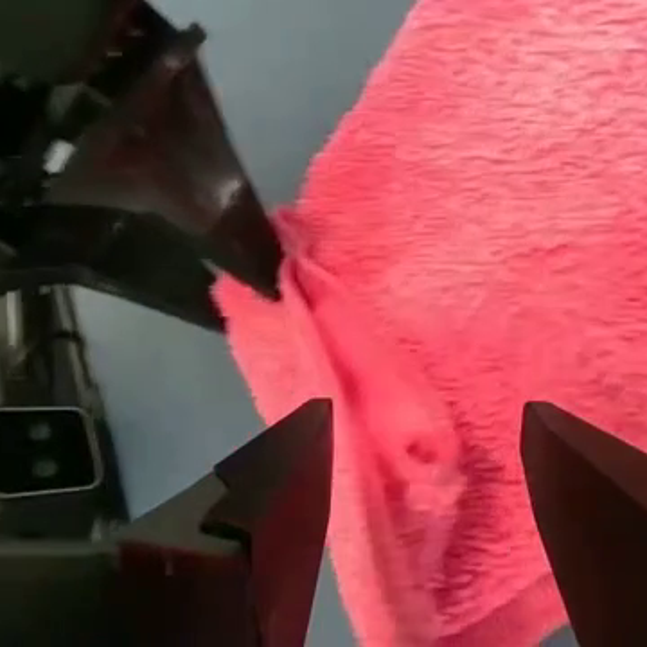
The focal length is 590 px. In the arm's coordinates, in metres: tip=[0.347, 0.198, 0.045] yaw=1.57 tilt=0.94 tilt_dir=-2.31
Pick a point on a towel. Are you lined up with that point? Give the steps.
Towel: pixel (602, 214)
Where the gripper would land if lowered vertically: (532, 431)
Offset right in the picture ≈ 0.021 m
Offset up in the picture ≈ 0.048 m
Picture right, in the arm's axes = (cos(yaw), sin(yaw)) = (cos(1.57), sin(1.57)) = (0.001, 1.000)
Picture up, in the arm's axes = (-sin(yaw), cos(yaw)) = (-1.000, 0.001)
Move = offset right × picture right + offset up × picture up = 0.021 × (0.001, 1.000) + 0.048 × (-1.000, 0.001) = (-0.048, 0.021) m
New position = tip + move = (0.347, 0.198) + (-0.048, 0.021) = (0.299, 0.219) m
Length of the move = √((-0.048)² + 0.021²) = 0.052 m
Lined up (within 0.02 m)? 0.052 ≥ 0.02, so no
